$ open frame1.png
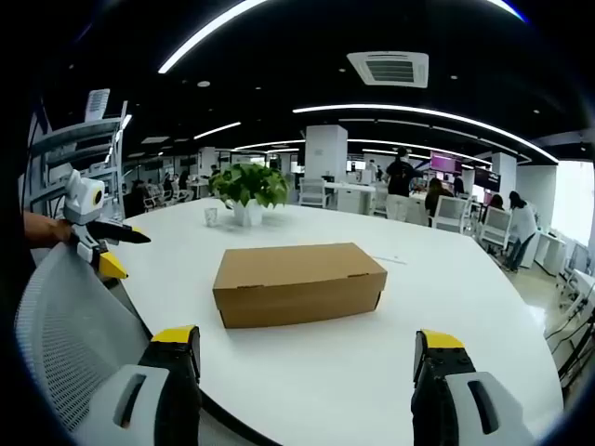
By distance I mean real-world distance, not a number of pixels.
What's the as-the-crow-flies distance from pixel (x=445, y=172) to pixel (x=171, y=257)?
Somewhere around 3.69m.
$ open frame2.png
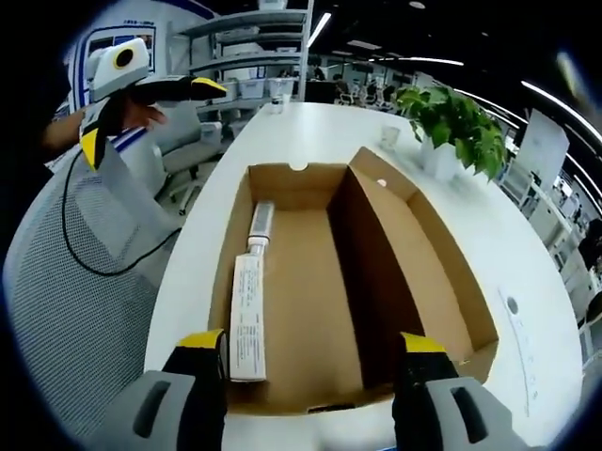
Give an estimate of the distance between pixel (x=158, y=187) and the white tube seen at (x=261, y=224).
Estimated: 1.99m.
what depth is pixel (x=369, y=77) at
Estimated at 3.90m.
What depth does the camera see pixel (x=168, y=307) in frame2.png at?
I'd estimate 0.20m.
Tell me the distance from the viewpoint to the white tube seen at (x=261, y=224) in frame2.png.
Depth: 0.27m.
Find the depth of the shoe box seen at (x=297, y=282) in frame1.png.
That's 0.30m.
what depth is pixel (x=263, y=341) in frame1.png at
Maybe 0.29m.
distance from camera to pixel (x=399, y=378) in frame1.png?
0.21m.
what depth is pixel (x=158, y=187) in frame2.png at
About 1.53m.
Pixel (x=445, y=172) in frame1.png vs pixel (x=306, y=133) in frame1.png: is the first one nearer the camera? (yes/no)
Yes.
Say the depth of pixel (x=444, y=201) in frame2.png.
Close to 0.42m.
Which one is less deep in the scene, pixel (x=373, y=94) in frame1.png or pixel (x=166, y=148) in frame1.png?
Looks like pixel (x=373, y=94) in frame1.png.
